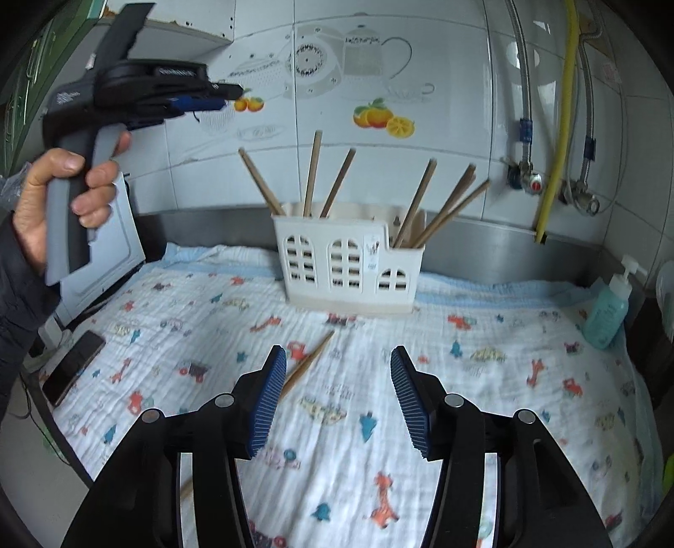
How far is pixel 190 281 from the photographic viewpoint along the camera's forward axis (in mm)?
455

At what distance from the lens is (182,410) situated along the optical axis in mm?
231

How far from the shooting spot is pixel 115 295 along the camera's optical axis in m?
0.420

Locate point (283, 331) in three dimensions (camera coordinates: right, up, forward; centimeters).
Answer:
(-7.1, -6.0, 34.2)

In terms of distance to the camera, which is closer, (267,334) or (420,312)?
(267,334)

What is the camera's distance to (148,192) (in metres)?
0.519

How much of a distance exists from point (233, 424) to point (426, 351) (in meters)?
0.279

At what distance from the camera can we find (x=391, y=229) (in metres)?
0.344

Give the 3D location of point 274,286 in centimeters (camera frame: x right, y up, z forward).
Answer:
(-10.5, 0.1, 43.3)

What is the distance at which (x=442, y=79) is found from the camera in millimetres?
284

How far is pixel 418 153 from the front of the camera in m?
0.366

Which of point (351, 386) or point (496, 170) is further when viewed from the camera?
point (496, 170)

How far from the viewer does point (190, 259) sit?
518 millimetres

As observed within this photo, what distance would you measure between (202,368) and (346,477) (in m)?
0.215

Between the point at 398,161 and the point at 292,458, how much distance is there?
43.2cm

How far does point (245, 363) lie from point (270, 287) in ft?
0.539

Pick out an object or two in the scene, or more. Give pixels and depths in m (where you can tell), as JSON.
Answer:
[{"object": "white board", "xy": [114, 249], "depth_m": 0.436}, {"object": "white plastic utensil holder", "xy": [346, 261], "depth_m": 0.323}, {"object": "teal pump bottle", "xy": [611, 308]}, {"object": "dark phone", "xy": [74, 367]}]

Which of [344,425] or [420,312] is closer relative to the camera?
[344,425]
